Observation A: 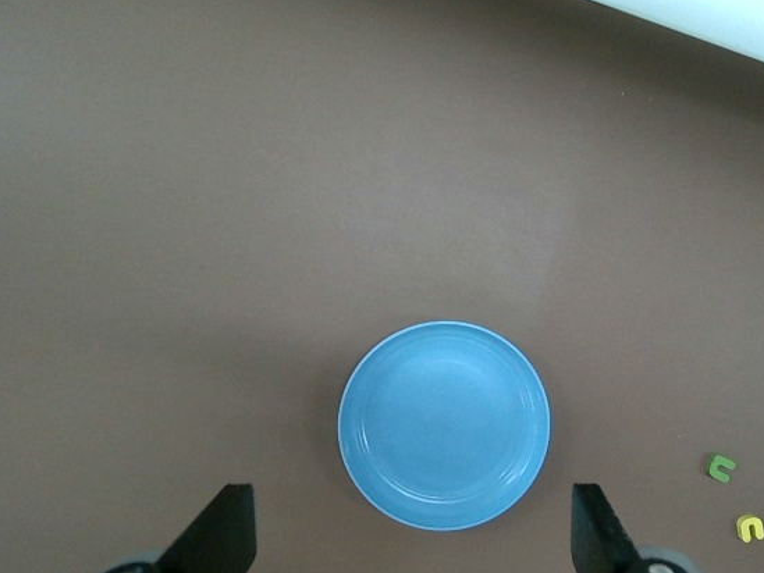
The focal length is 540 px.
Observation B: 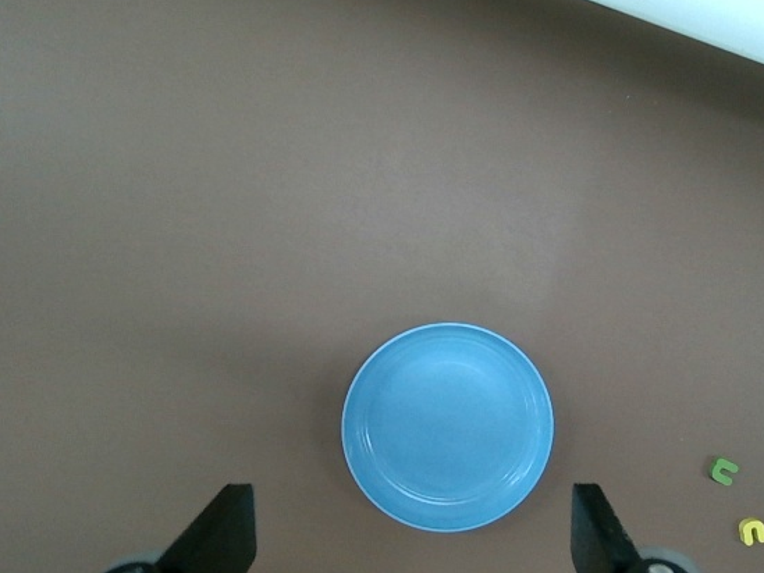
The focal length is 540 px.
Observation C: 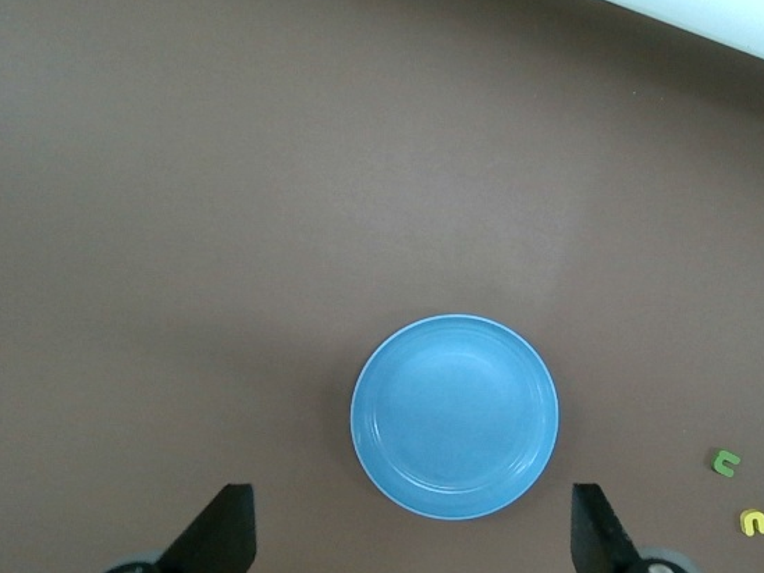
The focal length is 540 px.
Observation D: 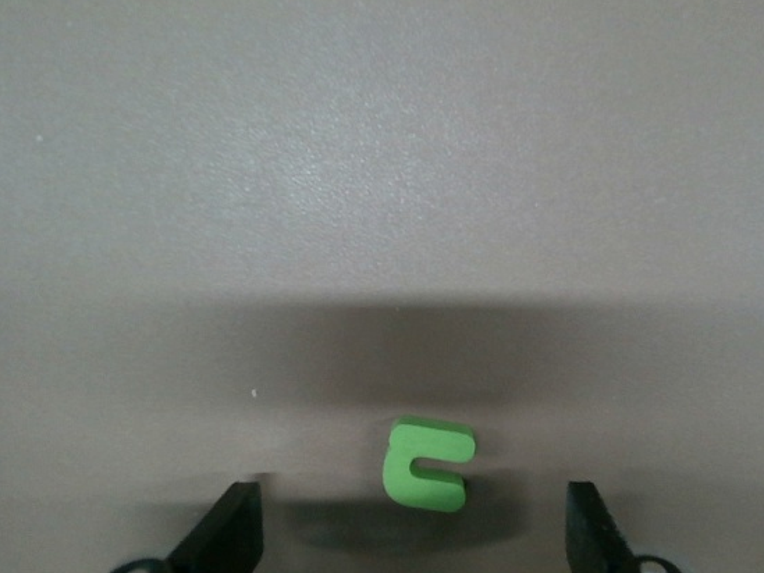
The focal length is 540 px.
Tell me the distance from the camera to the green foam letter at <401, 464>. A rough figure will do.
around 0.15m
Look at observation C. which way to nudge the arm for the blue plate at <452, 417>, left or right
right
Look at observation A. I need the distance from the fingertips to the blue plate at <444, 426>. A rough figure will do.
around 0.36m
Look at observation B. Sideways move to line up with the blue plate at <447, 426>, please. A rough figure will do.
right 0.01m
